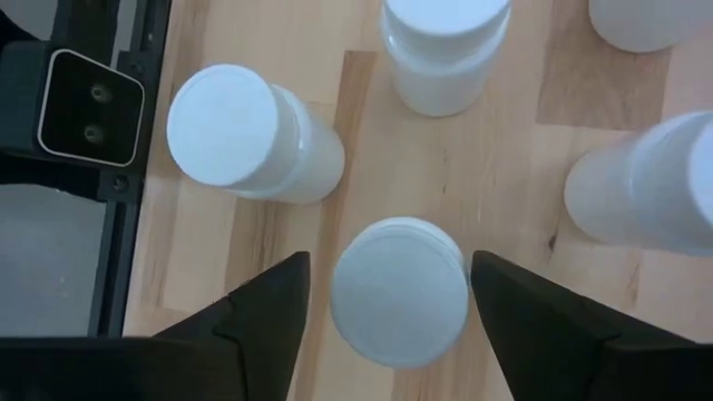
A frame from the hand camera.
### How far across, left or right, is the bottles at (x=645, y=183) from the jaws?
2.5 in right to line up with the bottles at (x=645, y=183).

